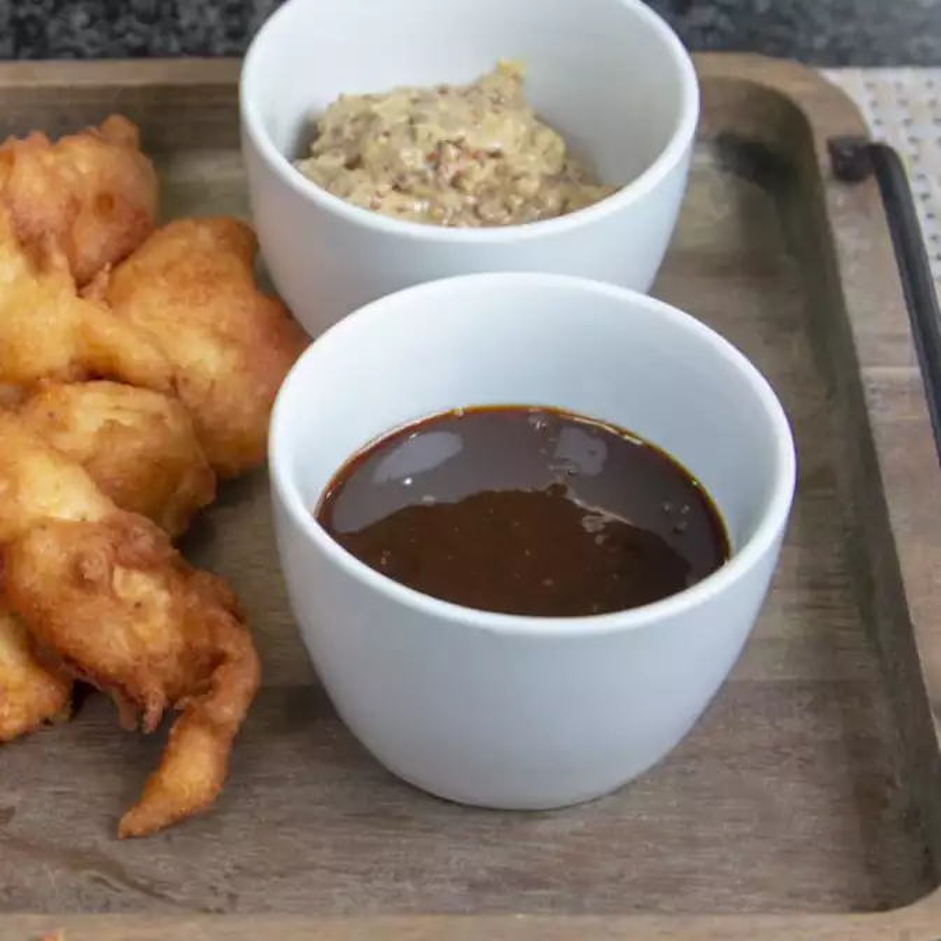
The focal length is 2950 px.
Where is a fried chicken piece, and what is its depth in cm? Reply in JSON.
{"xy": [81, 583], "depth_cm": 48.5}
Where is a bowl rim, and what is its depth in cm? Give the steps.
Pixel: (506, 621)
Opposite edges: (269, 441), (796, 485)
Size in the image = √((796 − 269)² + (485 − 441)²) = 529 px
Physical size ≈ 8.2 cm
Distance = focal length × physical size / size in the image = 2950 × 8.2 / 529 = 45.7 cm
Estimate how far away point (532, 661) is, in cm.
44.6
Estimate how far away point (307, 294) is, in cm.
53.8
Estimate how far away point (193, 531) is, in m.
0.530
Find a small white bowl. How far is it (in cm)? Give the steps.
Pixel: (499, 661)
Opposite edges: (499, 805), (552, 275)
Size in the image = √((552 − 499)² + (805 − 275)²) = 533 px
Physical size ≈ 8.5 cm
Distance = focal length × physical size / size in the image = 2950 × 8.5 / 533 = 47.0 cm
